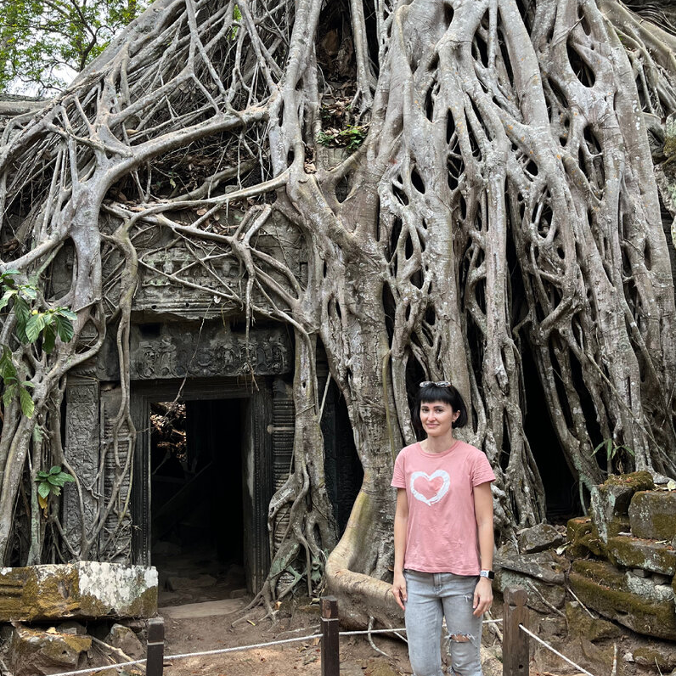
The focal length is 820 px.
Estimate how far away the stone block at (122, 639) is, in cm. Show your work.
Edges: (109, 631), (145, 654)
Real span ≈ 23.5 cm
Span in pixels = √((145 − 109)² + (654 − 631)²) = 43 px
Distance = focal length × real span / span in pixels = 820 × 23.5 / 43 = 448.1 cm
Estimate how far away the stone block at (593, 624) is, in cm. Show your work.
Edges: (566, 603), (622, 635)
Real span ≈ 31.2 cm
Span in pixels = √((622 − 566)² + (635 − 603)²) = 64 px
Distance = focal length × real span / span in pixels = 820 × 31.2 / 64 = 399.8 cm
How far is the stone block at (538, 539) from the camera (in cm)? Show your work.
Edges: (519, 547), (562, 532)
Real span ≈ 25.3 cm
Span in pixels = √((562 − 519)² + (547 − 532)²) = 46 px
Distance = focal length × real span / span in pixels = 820 × 25.3 / 46 = 451.0 cm
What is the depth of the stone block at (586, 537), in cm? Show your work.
Edges: (584, 517), (584, 557)
Real span ≈ 20.7 cm
Span in pixels = 557 − 517 = 40 px
Distance = focal length × real span / span in pixels = 820 × 20.7 / 40 = 424.4 cm
